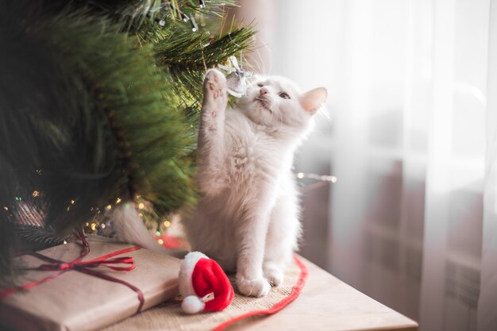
I'm curious how wide the hanging tree decoration seen at (236, 78) is.
0.031 meters.
Roughly how long would you say the hanging tree decoration seen at (236, 78) is?
0.050 meters.
Looking at the picture, what's the actual width of the miniature santa hat seen at (203, 284)?
0.070 meters.
